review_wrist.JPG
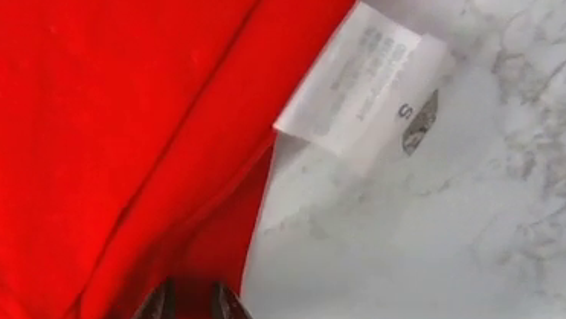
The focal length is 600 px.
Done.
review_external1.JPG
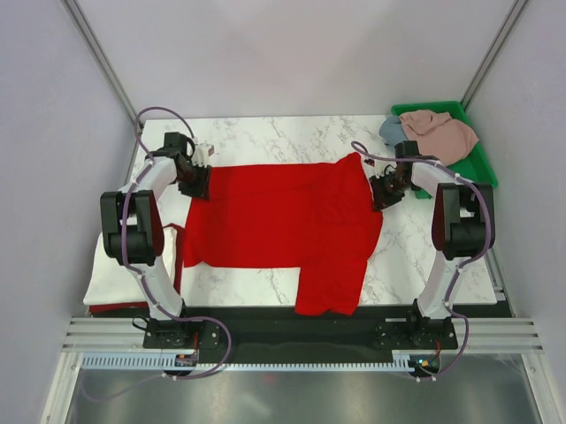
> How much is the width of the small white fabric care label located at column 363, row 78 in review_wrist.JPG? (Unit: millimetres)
Roughly 24 millimeters
